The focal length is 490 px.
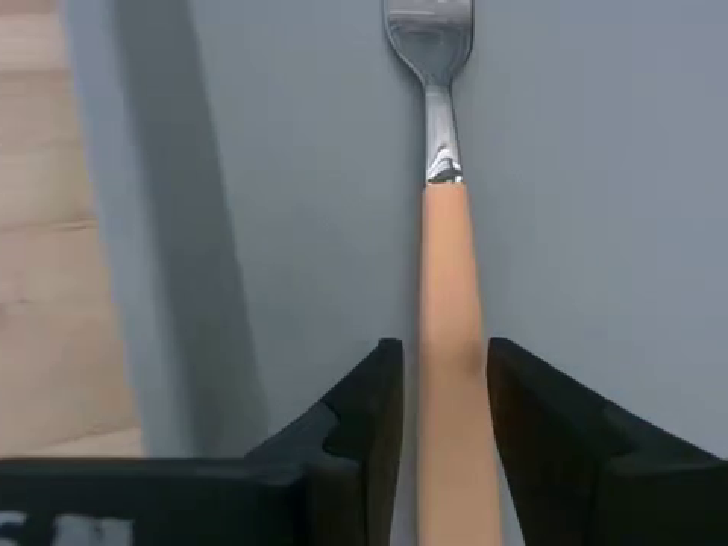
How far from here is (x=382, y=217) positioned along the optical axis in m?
0.122

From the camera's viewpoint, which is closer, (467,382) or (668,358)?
(467,382)

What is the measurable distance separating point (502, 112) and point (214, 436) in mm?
105

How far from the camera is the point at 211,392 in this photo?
107 mm

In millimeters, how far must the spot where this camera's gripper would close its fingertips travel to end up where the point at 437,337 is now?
6

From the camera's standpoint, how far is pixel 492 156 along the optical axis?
12.6 cm

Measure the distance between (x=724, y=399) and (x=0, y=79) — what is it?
0.672 ft

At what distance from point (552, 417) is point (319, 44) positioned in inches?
4.06

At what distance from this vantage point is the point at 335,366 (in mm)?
116

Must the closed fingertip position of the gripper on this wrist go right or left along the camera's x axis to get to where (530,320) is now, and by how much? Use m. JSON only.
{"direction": "right", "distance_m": 0.026}

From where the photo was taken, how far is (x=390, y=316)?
0.119 metres

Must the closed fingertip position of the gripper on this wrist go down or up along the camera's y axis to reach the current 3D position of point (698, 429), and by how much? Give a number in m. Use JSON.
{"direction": "down", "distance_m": 0.025}

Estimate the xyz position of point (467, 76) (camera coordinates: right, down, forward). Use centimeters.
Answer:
(2.7, -5.1, 12.5)

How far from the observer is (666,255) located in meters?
0.138

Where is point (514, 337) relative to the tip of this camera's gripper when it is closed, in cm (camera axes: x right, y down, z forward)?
(2.1, -0.4, 1.4)

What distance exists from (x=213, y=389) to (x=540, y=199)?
0.094 meters

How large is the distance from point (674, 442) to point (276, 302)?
3.23 inches

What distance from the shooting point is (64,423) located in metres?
0.110

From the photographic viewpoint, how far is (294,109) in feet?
0.398

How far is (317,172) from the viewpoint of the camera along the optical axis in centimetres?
12.1

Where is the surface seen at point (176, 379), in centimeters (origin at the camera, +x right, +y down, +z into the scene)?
(-3.9, 2.2, 10.4)

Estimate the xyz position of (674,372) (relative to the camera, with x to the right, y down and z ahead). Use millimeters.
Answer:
(90, 29, 135)

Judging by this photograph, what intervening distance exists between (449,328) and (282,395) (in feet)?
0.133
